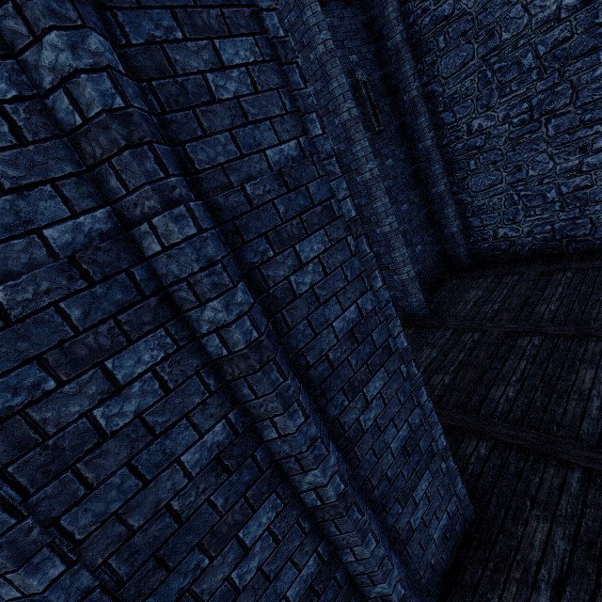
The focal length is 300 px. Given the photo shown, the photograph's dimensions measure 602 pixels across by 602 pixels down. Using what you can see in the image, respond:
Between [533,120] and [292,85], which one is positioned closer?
[292,85]

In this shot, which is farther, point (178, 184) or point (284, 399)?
point (284, 399)

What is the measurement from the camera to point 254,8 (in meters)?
2.23

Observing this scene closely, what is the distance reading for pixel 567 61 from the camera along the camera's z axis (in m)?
6.96

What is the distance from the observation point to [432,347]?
7.75 meters

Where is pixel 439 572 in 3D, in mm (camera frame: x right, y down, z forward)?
(1660, 3247, 3602)

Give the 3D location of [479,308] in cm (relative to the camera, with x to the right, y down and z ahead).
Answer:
(493, 22, 833)

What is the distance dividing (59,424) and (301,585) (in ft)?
7.33

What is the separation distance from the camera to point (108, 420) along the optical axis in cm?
166

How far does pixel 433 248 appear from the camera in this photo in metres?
10.9

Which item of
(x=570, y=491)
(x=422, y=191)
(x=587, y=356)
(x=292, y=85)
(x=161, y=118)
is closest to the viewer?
(x=161, y=118)

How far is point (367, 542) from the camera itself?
2604 millimetres

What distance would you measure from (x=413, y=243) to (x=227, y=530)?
9.88 metres

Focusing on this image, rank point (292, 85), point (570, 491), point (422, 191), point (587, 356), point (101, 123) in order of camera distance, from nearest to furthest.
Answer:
point (101, 123), point (292, 85), point (570, 491), point (587, 356), point (422, 191)

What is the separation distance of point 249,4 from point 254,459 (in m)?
3.33

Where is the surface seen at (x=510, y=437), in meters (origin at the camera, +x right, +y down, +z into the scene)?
(3.35, 2.19, 4.82)

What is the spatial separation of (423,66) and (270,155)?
9.64m

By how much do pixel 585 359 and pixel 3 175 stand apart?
794 cm

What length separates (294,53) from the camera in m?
2.45

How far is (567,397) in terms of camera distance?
5.03 meters

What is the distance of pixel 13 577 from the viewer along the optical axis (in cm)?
145

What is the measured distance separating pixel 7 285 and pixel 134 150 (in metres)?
0.90

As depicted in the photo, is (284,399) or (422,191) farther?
(422,191)
